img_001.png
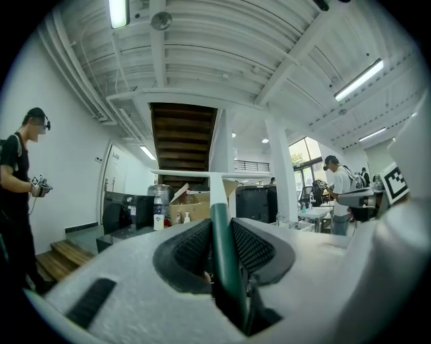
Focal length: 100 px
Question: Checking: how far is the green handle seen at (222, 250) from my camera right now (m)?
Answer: 0.08

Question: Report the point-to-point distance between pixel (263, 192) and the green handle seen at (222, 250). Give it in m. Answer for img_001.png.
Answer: 1.68

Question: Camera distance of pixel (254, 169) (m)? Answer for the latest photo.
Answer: 7.06

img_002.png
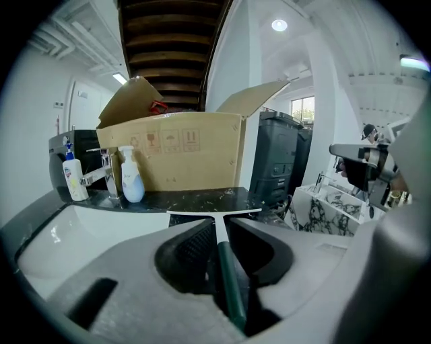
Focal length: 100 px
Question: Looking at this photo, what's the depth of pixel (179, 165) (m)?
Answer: 0.32

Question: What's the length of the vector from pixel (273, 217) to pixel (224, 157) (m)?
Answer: 0.25

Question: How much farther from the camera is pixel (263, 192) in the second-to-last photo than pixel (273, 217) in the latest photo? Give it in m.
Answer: 1.31

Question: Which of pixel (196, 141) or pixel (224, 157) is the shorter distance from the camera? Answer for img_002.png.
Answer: pixel (196, 141)

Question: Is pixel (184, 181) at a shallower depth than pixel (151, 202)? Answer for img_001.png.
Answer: Nope.

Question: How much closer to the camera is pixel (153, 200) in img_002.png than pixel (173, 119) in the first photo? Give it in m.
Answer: 1.52

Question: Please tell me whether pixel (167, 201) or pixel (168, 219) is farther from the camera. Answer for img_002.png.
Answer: pixel (167, 201)

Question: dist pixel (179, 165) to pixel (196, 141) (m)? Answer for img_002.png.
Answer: 0.10

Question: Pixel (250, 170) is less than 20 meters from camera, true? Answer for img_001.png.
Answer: Yep.

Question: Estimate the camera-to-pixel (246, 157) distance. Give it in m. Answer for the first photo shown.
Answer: 6.97

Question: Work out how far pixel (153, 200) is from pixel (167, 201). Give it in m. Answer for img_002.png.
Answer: 0.05

